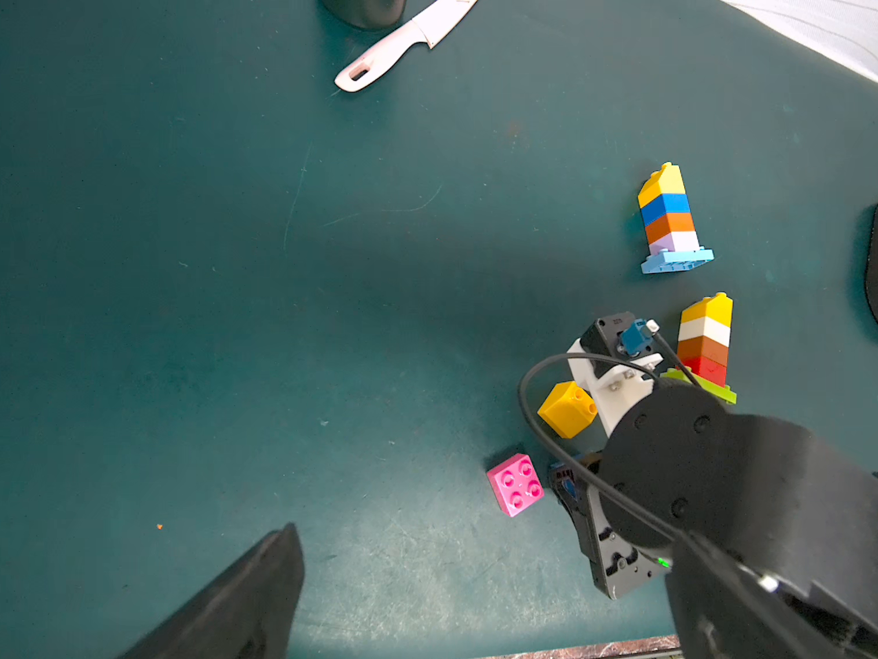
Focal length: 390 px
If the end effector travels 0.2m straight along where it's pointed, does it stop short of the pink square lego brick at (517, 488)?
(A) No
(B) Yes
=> (A)
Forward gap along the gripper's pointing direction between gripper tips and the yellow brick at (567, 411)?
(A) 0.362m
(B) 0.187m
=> (B)
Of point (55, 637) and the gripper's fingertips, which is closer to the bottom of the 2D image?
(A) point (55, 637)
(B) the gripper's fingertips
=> (A)
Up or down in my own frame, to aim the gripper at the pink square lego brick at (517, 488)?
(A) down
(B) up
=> (A)
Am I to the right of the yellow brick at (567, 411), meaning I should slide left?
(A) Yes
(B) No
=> (B)
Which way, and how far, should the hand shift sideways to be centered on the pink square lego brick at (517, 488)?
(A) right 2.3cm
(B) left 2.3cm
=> (A)
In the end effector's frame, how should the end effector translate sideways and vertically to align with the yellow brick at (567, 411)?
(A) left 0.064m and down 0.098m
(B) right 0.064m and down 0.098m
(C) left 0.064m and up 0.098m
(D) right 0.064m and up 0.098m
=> (B)
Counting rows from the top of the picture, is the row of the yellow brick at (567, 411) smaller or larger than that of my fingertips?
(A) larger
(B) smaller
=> (B)
